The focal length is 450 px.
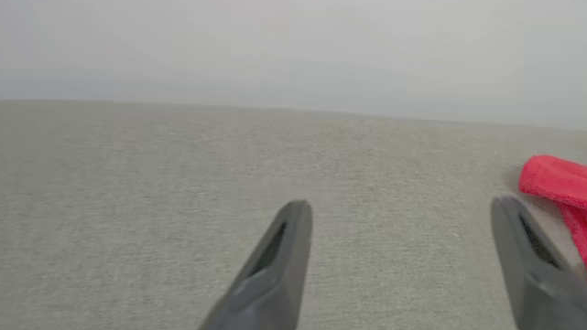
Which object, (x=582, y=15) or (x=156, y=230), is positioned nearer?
(x=156, y=230)

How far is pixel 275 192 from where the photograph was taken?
346 mm

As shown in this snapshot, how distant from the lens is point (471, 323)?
25.5 centimetres

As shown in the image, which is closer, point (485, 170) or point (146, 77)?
point (485, 170)

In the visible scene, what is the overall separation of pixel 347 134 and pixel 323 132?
23 millimetres

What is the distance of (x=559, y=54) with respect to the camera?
59.6cm

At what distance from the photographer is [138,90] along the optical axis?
616 millimetres

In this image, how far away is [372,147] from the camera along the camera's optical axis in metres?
0.41

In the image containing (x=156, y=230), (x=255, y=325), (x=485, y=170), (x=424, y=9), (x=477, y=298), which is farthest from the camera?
(x=424, y=9)

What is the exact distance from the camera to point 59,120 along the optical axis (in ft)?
1.40

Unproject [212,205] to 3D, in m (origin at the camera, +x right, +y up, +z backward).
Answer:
(-0.054, -0.029, -0.333)

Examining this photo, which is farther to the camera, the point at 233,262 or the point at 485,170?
the point at 485,170

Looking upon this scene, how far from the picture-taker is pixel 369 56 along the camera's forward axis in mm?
593

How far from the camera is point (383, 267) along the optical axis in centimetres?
28.8

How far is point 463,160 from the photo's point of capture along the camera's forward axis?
40.0cm

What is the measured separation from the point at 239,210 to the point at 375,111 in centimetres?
36.5

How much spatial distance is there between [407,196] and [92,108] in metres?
0.29

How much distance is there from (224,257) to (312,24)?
36.2 centimetres

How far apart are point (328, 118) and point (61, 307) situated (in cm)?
28.2

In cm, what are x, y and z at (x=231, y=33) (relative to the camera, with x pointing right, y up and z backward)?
(-7.1, 15.7, -57.3)

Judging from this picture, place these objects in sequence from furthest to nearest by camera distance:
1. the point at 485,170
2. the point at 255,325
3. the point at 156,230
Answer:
1. the point at 485,170
2. the point at 156,230
3. the point at 255,325

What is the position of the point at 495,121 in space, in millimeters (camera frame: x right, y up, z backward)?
(317, 71, -664)

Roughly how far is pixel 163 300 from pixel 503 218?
225 mm
